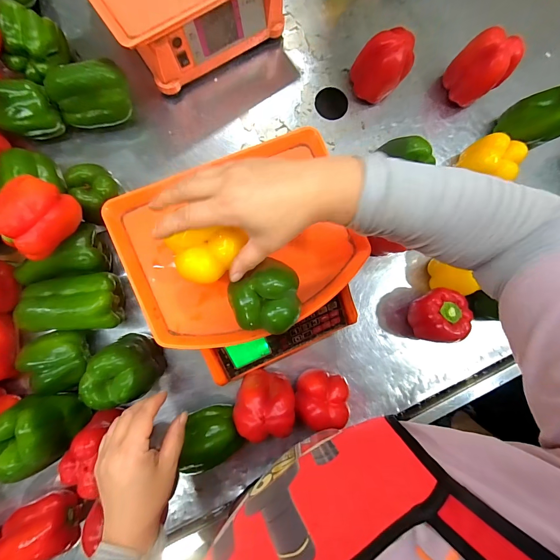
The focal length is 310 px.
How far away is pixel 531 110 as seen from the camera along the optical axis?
0.489 meters

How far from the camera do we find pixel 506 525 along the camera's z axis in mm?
162

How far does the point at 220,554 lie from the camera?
233 mm

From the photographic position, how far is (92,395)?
0.370 m

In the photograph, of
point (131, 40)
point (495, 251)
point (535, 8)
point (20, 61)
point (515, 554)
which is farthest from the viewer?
point (535, 8)

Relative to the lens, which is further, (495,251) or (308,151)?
(308,151)

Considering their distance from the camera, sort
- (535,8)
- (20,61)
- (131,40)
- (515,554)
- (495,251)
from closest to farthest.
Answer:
(515,554) < (495,251) < (131,40) < (20,61) < (535,8)

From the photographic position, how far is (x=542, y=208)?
251mm

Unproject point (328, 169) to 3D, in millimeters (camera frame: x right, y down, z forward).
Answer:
(39, -89, 246)

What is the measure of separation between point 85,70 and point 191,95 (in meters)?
0.158

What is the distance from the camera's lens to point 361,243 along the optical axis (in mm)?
390

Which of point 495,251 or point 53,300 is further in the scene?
point 53,300

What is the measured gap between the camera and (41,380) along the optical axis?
399mm

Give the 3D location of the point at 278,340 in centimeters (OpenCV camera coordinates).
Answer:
(-0.2, 9.1, 45.4)

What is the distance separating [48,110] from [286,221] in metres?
0.426

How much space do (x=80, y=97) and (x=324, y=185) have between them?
413 millimetres

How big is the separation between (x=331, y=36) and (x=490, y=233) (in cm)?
48.8

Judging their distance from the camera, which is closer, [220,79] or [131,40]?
[131,40]

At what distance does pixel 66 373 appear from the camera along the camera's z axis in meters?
0.411

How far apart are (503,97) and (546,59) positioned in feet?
0.442

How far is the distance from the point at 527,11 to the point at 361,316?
2.172 ft

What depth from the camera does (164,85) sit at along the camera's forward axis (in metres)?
0.477

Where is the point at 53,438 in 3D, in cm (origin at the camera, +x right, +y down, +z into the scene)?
(-28.9, 20.2, 38.9)
